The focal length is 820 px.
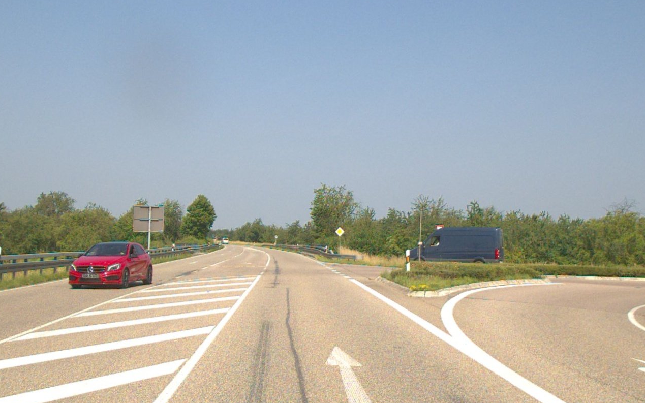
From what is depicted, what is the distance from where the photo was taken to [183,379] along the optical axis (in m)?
9.17

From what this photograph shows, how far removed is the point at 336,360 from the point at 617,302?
1765cm

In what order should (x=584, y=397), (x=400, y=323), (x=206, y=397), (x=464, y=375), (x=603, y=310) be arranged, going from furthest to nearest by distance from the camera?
(x=603, y=310) > (x=400, y=323) > (x=464, y=375) > (x=584, y=397) > (x=206, y=397)

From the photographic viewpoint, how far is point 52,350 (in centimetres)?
1133

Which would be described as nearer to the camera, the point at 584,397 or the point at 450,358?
the point at 584,397

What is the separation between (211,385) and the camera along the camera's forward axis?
891 cm

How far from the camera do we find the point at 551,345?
13.5 m

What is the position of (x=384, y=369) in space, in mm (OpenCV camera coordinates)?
(774, 2021, 10291)

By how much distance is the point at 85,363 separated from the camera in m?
10.1

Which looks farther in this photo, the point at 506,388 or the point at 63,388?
the point at 506,388

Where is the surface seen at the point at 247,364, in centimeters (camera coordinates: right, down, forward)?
(-95, 198, 1036)

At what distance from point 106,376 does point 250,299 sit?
1295 cm

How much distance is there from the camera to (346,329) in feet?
48.8

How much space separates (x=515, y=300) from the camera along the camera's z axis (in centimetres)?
2401

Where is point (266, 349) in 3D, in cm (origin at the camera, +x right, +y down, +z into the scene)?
(-82, 204, 1180)

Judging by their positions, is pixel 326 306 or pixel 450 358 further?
pixel 326 306

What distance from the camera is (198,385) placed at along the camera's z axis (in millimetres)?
8794

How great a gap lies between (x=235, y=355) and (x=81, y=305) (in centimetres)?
916

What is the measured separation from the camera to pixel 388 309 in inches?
766

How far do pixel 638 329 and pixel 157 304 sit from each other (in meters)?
11.0

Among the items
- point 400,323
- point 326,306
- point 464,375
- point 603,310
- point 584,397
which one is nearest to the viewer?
point 584,397

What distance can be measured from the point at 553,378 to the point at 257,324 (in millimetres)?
6879

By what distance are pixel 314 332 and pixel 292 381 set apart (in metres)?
5.10
